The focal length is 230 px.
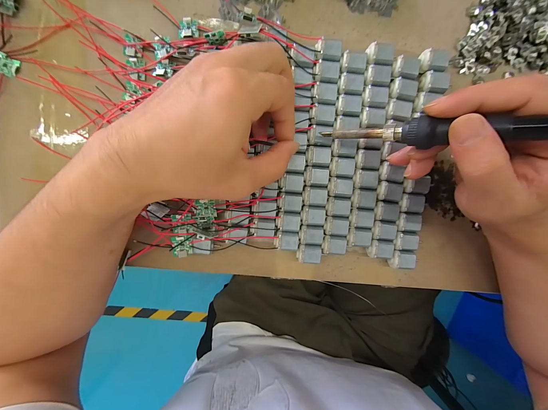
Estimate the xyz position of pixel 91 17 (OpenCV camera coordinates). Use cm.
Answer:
(-16.5, -17.0, 20.8)

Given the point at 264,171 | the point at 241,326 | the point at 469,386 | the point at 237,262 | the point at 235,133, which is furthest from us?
the point at 469,386

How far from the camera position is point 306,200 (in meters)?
0.223

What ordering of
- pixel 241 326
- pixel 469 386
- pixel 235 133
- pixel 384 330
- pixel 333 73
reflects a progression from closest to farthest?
pixel 235 133 < pixel 333 73 < pixel 384 330 < pixel 241 326 < pixel 469 386

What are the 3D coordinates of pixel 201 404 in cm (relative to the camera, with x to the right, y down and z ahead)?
(-7.3, 19.9, 22.9)

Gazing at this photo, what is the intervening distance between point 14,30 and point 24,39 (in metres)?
0.011

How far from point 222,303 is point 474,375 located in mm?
1400

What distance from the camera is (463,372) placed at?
1124mm

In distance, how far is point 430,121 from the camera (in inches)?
5.92

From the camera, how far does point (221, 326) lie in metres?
0.387

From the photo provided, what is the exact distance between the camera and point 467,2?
0.226 meters

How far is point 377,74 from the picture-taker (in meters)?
0.214

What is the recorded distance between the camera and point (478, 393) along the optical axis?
1072 millimetres

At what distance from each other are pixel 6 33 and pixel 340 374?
1.616 ft

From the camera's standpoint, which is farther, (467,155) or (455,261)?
(455,261)

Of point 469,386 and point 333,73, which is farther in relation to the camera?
point 469,386

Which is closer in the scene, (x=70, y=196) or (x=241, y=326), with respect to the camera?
(x=70, y=196)

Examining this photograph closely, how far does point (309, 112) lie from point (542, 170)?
6.43 inches

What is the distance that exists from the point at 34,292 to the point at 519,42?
47.3 centimetres

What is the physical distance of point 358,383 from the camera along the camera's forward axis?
0.271 metres

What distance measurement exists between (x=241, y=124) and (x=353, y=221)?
5.88 inches

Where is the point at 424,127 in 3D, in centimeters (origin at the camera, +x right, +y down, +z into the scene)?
(9.9, -5.1, 15.2)

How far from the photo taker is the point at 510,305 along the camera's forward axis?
0.769ft
